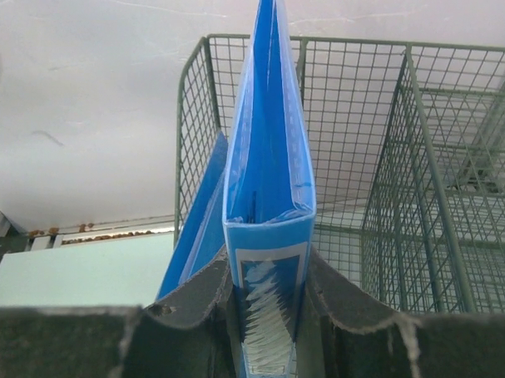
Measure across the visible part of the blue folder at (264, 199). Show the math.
Real span ≈ 2.0 cm
Edge pixels: (223, 199), (315, 199)
Apparent span = 315 − 223 = 92 px
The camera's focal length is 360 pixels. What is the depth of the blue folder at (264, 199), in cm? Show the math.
Distance from the camera = focal length × real span ÷ apparent span = 360 × 2.0 ÷ 92 = 7.8 cm
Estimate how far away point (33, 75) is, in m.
0.392
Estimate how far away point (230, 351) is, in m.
0.094
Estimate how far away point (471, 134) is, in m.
0.505
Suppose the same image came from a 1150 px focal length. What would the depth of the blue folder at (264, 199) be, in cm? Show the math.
Distance from the camera = focal length × real span ÷ apparent span = 1150 × 2.0 ÷ 92 = 25.0 cm
